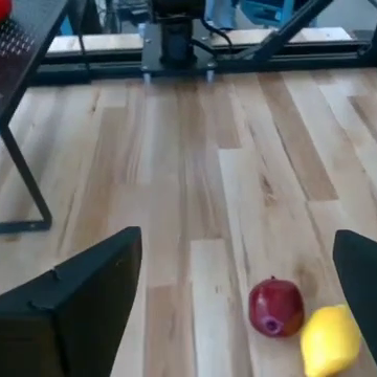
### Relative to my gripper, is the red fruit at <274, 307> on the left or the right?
right

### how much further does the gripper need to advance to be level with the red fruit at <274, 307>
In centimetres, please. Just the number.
12.2

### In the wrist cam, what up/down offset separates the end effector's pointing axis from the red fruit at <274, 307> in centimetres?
down 12.0

